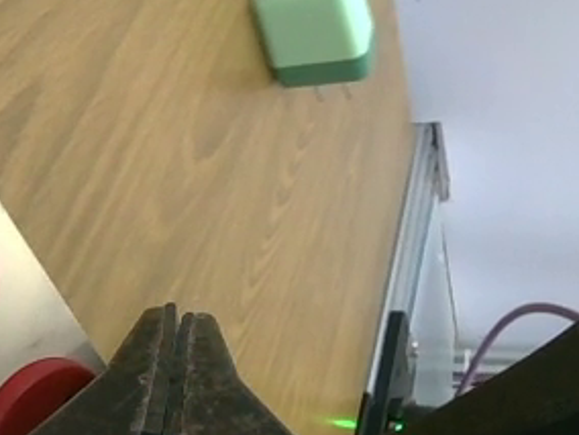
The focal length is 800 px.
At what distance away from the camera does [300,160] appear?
1.256 ft

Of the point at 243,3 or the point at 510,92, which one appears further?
the point at 510,92

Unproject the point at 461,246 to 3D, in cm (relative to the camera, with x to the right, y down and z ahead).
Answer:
(17.6, 3.0, 84.5)

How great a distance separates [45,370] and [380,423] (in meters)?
0.421

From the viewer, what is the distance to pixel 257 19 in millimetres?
324

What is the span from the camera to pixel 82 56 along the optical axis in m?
0.204

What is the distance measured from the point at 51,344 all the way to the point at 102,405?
0.026m

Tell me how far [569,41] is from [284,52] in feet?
1.290

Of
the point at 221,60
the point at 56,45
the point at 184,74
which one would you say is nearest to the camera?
the point at 56,45

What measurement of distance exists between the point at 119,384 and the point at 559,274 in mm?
808

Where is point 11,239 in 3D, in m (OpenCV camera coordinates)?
(-0.039, 0.003, 0.109)

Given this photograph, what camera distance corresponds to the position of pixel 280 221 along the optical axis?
1.155 ft

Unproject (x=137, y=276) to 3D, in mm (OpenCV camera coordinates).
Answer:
(-44, 17, 229)

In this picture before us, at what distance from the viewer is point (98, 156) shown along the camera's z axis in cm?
21.0

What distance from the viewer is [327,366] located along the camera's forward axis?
422mm

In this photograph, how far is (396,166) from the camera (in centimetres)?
60.7

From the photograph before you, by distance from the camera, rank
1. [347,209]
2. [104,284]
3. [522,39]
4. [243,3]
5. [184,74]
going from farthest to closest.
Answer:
1. [522,39]
2. [347,209]
3. [243,3]
4. [184,74]
5. [104,284]

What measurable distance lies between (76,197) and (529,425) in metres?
0.123

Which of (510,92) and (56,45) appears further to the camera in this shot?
(510,92)

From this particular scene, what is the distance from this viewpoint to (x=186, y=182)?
26.2cm

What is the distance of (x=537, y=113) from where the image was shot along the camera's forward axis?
707 mm

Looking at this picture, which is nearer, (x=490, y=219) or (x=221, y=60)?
(x=221, y=60)

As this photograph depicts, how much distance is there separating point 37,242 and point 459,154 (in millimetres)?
613
